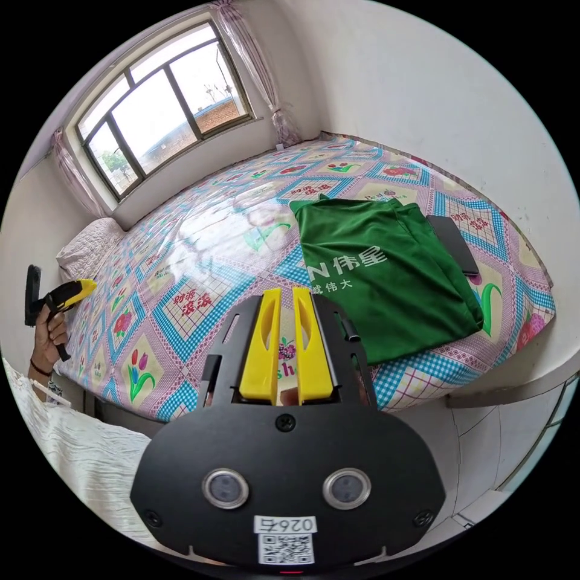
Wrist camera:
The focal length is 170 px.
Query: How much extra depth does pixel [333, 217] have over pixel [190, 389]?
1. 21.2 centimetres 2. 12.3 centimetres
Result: 2
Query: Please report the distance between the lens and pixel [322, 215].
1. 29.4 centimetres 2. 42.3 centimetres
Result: 2
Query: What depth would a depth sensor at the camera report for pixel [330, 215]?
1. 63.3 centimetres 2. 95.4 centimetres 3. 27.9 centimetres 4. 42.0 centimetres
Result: 4
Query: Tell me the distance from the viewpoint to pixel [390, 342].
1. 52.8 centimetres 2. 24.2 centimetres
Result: 2
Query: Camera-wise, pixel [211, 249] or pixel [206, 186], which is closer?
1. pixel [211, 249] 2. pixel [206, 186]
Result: 1
